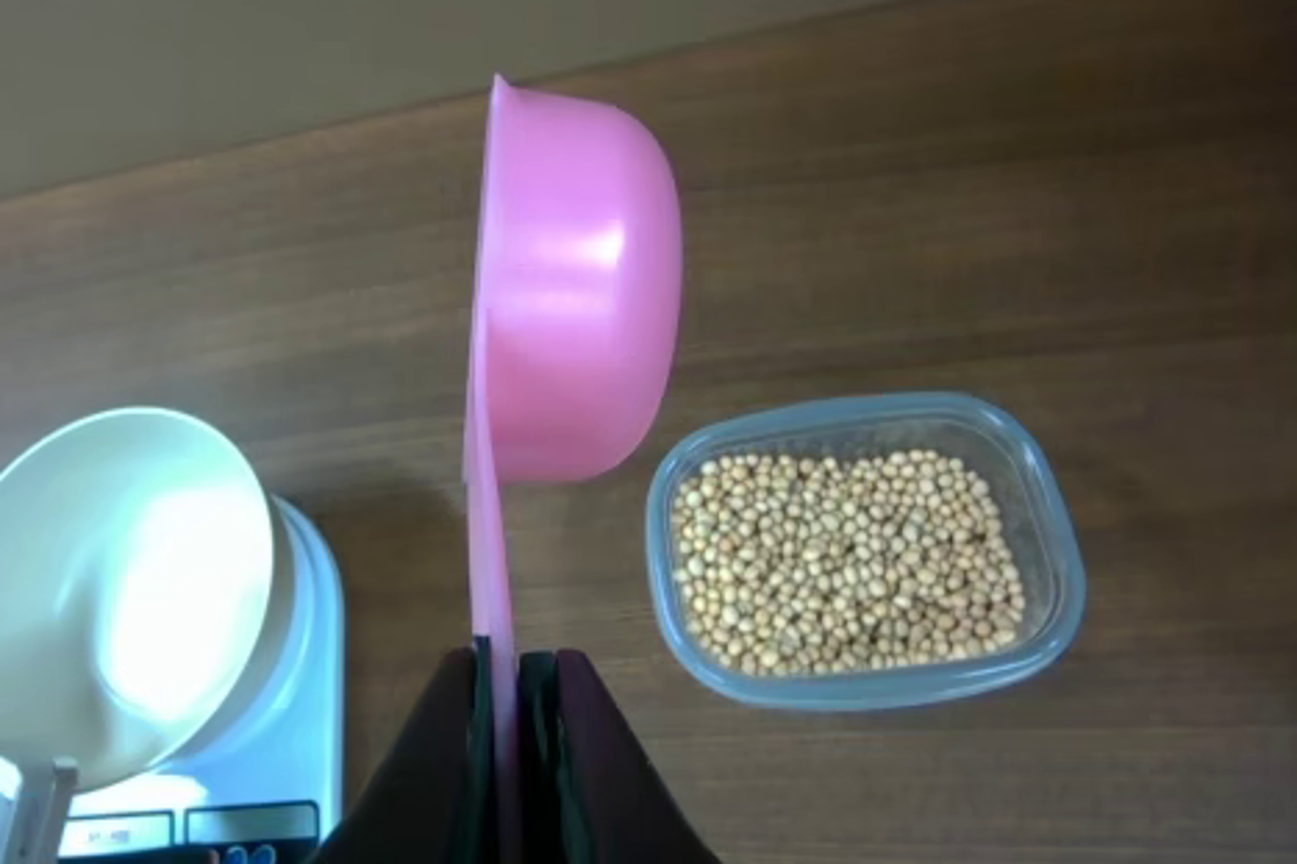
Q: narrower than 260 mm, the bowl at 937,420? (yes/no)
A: Yes.
